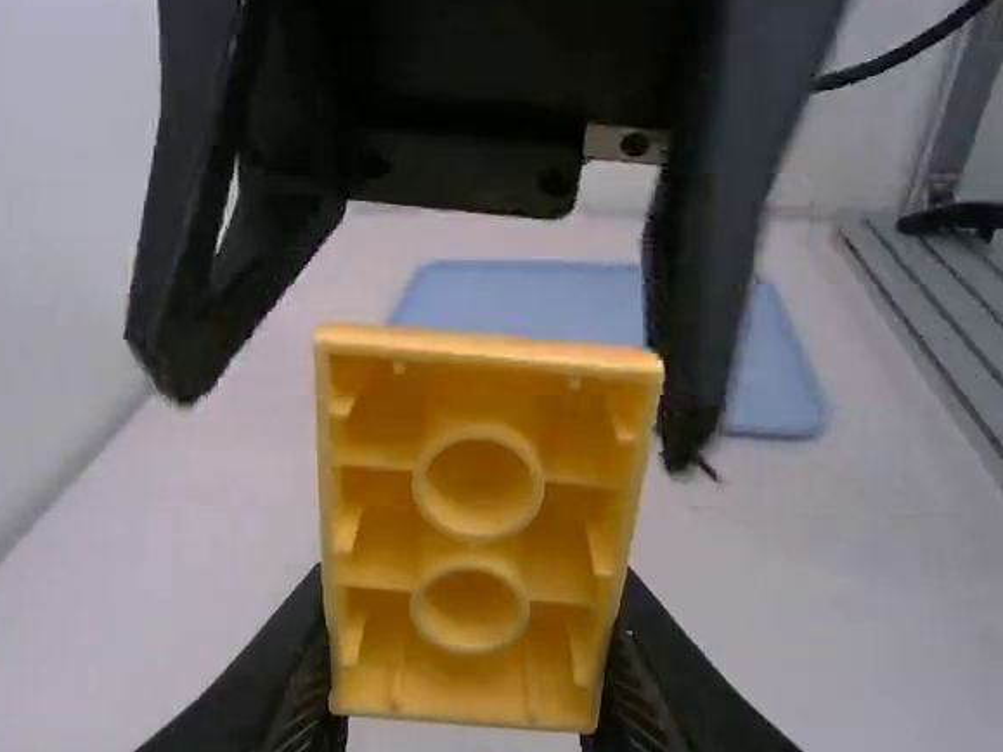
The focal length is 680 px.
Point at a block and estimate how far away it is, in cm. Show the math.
Location: (480, 460)
Opposite edges: (320, 517), (630, 541)
Size in the image = √((630 - 320)² + (541 - 517)²) = 311 px
Physical size ≈ 3.2 cm
Depth = focal length · physical size / size in the image = 680 · 3.2 / 311 = 7.0 cm
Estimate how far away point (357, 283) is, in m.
0.780
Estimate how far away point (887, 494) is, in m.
0.466
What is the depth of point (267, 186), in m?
0.135
